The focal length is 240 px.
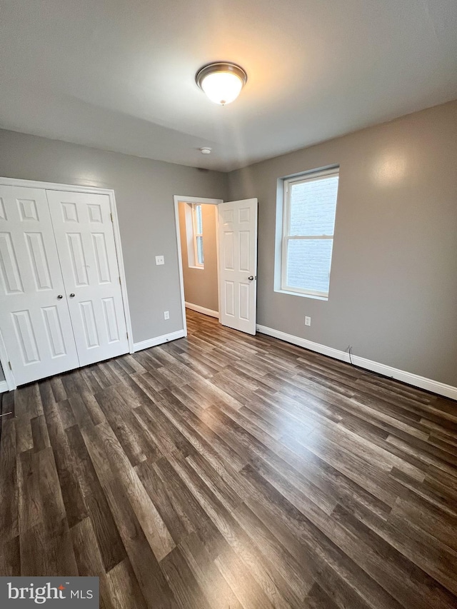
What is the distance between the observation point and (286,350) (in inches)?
129

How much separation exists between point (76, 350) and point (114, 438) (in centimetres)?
145

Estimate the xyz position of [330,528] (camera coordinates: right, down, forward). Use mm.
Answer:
(539, 1188, 1253)

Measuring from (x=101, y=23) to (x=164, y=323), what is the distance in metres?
2.97

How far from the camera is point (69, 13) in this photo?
1.13 meters

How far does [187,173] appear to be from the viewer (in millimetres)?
3451

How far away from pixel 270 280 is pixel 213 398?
6.53 ft

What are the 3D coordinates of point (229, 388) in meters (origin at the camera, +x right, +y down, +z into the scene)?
(0.01, 0.88, 2.47)

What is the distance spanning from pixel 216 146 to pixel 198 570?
137 inches

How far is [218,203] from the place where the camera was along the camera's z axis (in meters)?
3.88

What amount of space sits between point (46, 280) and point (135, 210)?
1.31m

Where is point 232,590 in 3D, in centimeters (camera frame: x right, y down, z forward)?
(2, 124, 103)

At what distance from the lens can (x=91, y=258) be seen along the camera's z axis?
2.81 metres

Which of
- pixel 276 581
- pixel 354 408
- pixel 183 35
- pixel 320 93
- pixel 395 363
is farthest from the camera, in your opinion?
pixel 395 363

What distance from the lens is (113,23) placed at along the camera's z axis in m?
1.19

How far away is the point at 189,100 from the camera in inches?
71.6

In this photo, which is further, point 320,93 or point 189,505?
point 320,93

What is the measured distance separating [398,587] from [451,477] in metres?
0.84

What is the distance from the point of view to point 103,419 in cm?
208

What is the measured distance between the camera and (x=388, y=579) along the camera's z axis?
1058mm

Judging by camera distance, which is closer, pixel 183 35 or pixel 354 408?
pixel 183 35

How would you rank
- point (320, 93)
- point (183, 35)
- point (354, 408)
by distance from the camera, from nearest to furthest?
point (183, 35) < point (320, 93) < point (354, 408)

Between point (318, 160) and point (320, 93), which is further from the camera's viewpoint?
point (318, 160)
